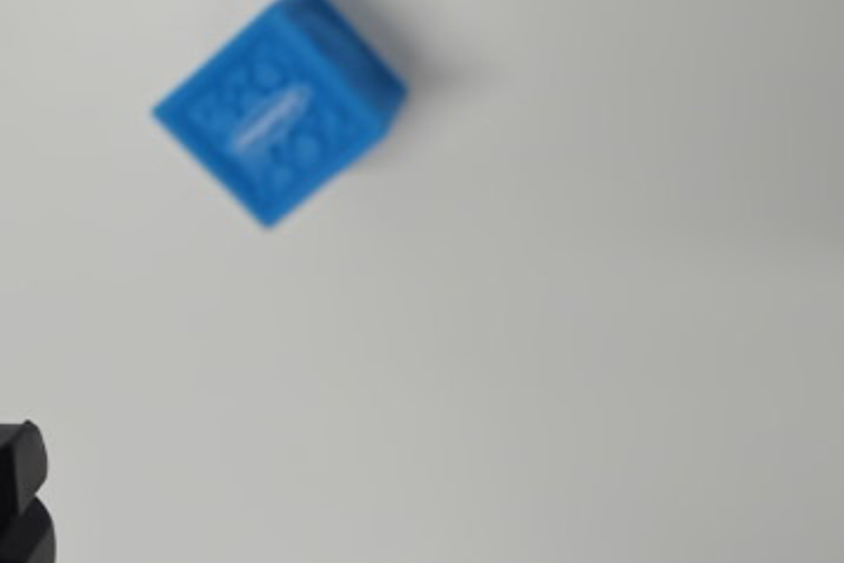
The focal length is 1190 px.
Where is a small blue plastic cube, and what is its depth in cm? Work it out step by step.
Location: (295, 97)
Opposite edges: (213, 172), (362, 38)
Size in the image = √((362 - 213)² + (172 - 38)²) = 200 px
Actual size ≈ 6.7 cm
Depth = focal length · actual size / size in the image = 1190 · 6.7 / 200 = 39.9 cm
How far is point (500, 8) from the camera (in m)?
0.411
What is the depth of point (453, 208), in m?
0.433
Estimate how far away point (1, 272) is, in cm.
44.5
